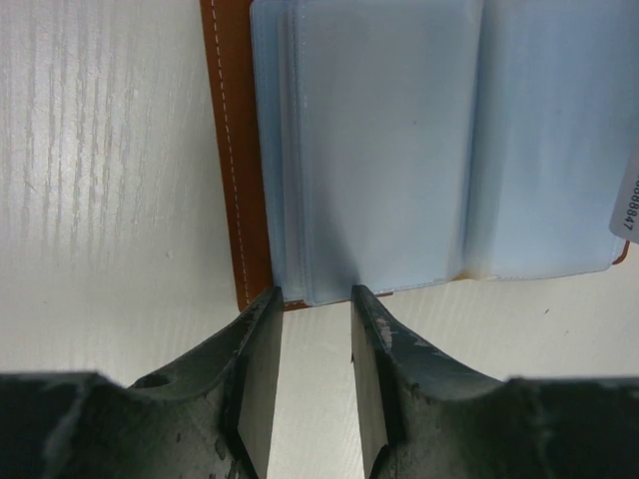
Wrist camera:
does the gripper need to shift right to line up with the brown card holder at (227, 27)
Reply YES or NO.
Answer: NO
What's the forward offset of the brown card holder at (227, 27) from the fingertips along the tool axis? (Unit: centimetres) No need to be exact.
Answer: About 4 cm
